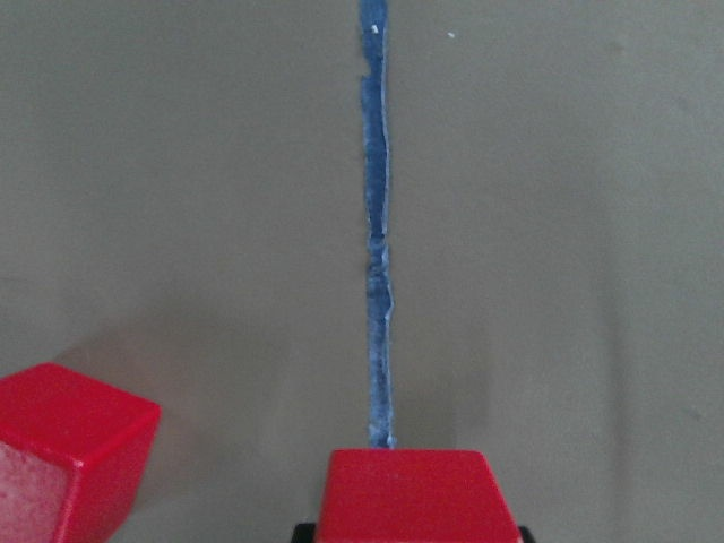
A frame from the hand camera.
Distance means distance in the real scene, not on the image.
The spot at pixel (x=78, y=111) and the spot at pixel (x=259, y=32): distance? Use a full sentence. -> The spot at pixel (x=259, y=32) lies at a distance from the spot at pixel (x=78, y=111) of about 72 mm.
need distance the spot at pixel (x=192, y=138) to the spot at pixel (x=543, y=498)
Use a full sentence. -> The actual distance between the spot at pixel (x=192, y=138) and the spot at pixel (x=543, y=498) is close to 179 mm.
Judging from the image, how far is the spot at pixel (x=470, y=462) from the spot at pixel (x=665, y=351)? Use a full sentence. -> The 3D distance between the spot at pixel (x=470, y=462) and the spot at pixel (x=665, y=351) comes to 80 mm.
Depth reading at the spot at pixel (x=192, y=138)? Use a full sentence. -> The range from the camera to the spot at pixel (x=192, y=138) is 187 mm.
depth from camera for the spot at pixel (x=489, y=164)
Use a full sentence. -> The image puts the spot at pixel (x=489, y=164) at a depth of 178 mm.
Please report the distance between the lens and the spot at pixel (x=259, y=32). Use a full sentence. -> Seen from the camera, the spot at pixel (x=259, y=32) lies at a depth of 181 mm.
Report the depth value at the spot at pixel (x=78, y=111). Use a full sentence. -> The spot at pixel (x=78, y=111) lies at roughly 190 mm from the camera.
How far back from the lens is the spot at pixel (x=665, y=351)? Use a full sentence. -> Relative to the camera, the spot at pixel (x=665, y=351) sits at a depth of 178 mm.
